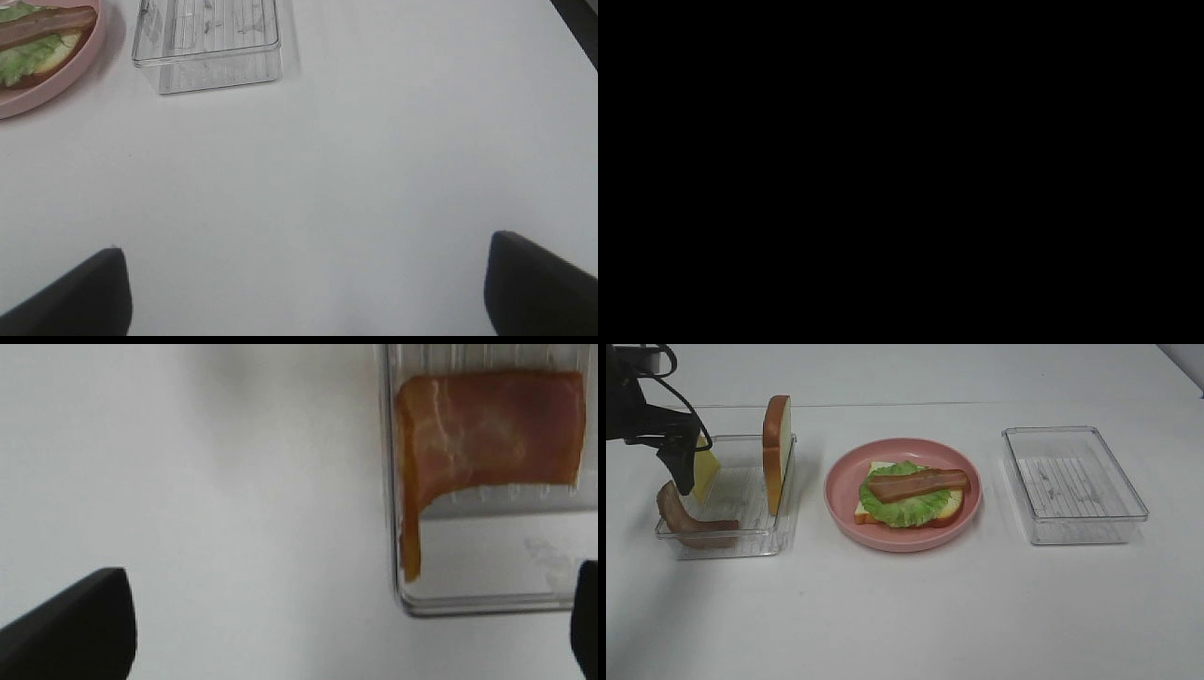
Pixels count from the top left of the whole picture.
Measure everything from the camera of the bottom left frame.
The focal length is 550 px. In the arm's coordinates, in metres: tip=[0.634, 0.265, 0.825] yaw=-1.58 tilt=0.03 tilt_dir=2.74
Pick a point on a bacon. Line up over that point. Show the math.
Bacon: pixel (488, 437)
Where the gripper would land: (352, 448)
Error right in the image: about 0.050 m
Error up in the image: about 0.007 m
Image right, in the arm's axes = (cos(yaw), sin(yaw)) = (cos(-1.58), sin(-1.58)) = (-0.009, -1.000)
Image up, in the arm's axes = (-sin(yaw), cos(yaw)) = (1.000, -0.009)
Move = error right * image right + error up * image up = 0.050 * (-0.009, -1.000) + 0.007 * (1.000, -0.009) = (0.007, -0.050) m
Goal = tip + move = (0.634, 0.265) + (0.007, -0.050) = (0.641, 0.215) m
Distance to move = sqrt(0.007^2 + (-0.050)^2) = 0.050 m
Already lined up (within 0.02 m)? 0.050 >= 0.02, so no
